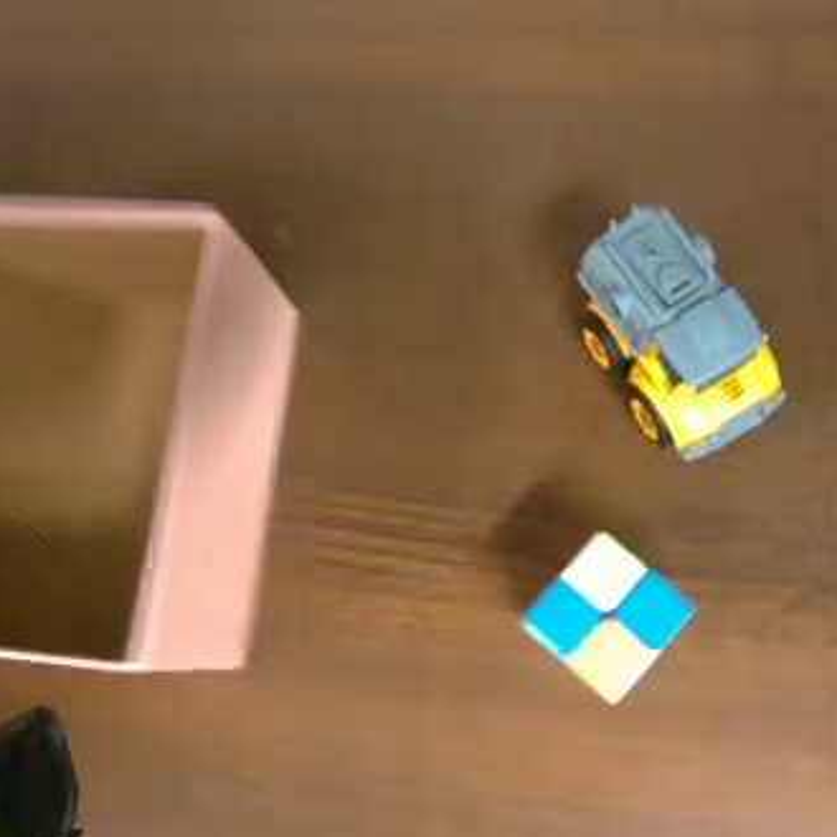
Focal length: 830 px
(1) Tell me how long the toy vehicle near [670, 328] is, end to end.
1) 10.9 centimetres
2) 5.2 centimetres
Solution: 1) 10.9 centimetres
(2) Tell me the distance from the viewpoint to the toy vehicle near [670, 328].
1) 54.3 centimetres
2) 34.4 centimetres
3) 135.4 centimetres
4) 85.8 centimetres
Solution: 2) 34.4 centimetres
